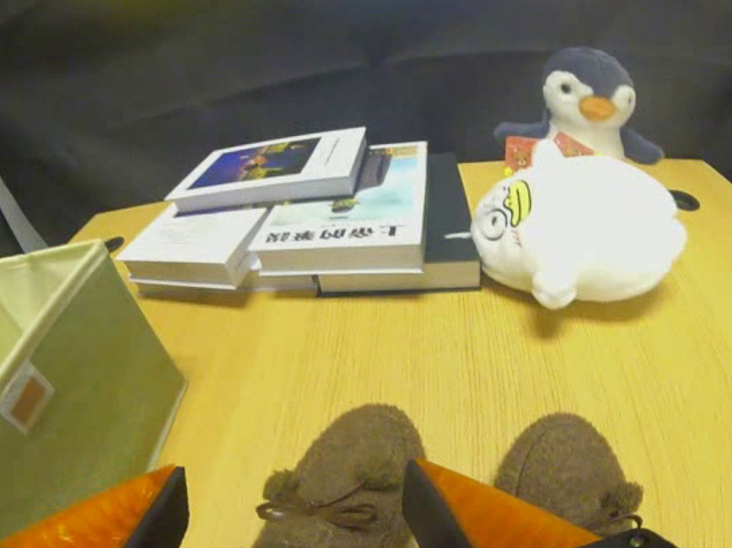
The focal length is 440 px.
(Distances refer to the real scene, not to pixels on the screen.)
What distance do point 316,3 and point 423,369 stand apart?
2.099 ft

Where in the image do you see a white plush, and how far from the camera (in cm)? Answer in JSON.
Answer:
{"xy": [580, 229], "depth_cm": 32.4}

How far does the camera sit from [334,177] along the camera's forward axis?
1.505 ft

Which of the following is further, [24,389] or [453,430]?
[453,430]

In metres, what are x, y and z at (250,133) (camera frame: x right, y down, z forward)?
(-0.198, -0.290, 0.736)

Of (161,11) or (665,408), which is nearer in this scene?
(665,408)

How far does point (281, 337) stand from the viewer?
40.0 cm

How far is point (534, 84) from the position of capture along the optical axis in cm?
62.3

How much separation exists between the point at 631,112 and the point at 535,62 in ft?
0.96

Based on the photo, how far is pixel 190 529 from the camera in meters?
0.24

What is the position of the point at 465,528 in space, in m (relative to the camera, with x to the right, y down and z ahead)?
(0.029, 0.074, 0.095)

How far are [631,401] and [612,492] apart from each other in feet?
0.41

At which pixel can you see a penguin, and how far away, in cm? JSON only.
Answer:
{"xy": [587, 108], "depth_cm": 37.9}

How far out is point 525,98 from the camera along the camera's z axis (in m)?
0.65

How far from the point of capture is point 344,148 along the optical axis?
1.725 ft

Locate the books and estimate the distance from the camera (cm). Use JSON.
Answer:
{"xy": [303, 216], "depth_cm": 44.7}

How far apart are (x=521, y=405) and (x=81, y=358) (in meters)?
0.31

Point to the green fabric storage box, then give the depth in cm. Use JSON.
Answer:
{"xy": [14, 404], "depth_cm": 18.0}

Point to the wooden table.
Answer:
(701,377)

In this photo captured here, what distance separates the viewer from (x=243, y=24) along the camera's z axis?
60.6cm

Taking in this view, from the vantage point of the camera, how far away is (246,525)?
24.7 centimetres

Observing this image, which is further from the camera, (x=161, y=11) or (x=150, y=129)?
(x=150, y=129)
